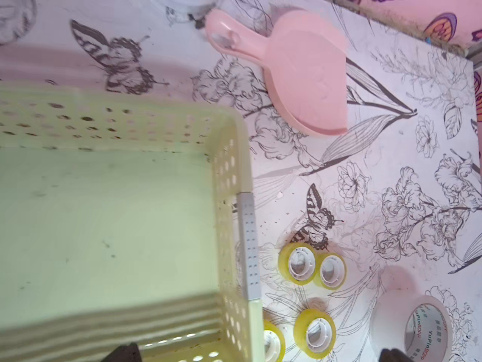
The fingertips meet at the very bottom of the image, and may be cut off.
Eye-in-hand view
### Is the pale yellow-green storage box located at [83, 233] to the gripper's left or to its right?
left

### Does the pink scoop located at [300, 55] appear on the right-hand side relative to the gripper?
Yes.

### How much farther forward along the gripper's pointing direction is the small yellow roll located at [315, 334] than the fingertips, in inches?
6.1

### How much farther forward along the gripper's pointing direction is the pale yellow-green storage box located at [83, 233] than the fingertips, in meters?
0.136

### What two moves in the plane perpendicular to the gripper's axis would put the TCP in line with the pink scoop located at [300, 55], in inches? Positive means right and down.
[2.0, -4.4]

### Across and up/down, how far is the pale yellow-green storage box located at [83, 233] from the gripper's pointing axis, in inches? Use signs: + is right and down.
[-6.3, 1.1]

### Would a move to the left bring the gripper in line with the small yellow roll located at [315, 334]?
No.

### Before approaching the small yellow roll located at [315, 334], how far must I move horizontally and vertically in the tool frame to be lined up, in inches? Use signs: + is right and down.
[2.7, 6.7]

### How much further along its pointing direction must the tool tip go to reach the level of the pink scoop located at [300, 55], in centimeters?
31.7

